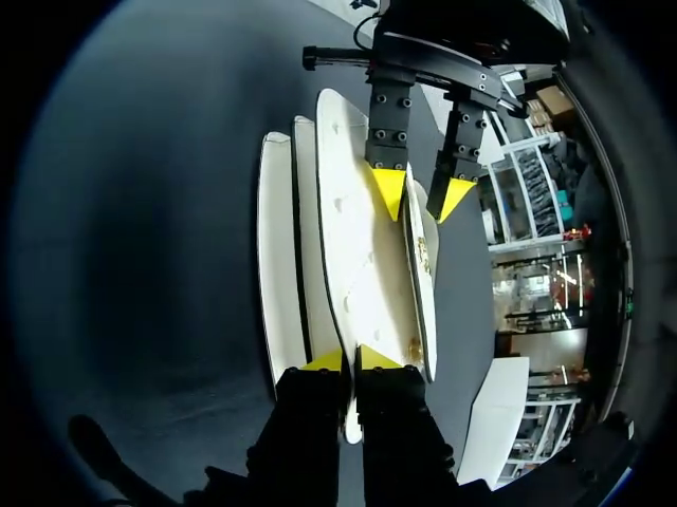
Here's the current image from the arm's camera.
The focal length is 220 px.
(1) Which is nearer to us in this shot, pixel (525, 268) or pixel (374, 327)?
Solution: Pixel (374, 327).
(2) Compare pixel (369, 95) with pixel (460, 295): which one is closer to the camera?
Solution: Pixel (369, 95).
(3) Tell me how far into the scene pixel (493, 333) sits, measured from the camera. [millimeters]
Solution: ~637 millimeters.
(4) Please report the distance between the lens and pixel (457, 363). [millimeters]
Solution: ~352 millimeters.
